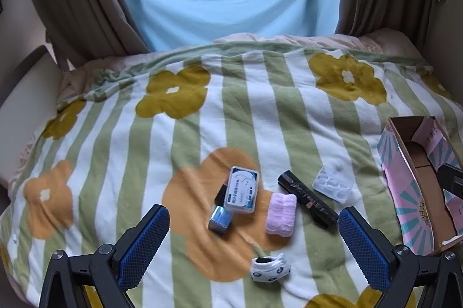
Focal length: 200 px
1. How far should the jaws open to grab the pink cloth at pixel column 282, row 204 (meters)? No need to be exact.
Approximately 0.05 meters.
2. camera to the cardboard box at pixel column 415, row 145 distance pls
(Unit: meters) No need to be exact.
Approximately 0.43 meters.
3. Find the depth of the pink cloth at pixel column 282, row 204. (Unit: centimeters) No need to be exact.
Approximately 36 centimeters.
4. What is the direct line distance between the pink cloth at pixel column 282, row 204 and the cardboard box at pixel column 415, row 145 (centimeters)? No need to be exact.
Approximately 42 centimeters.
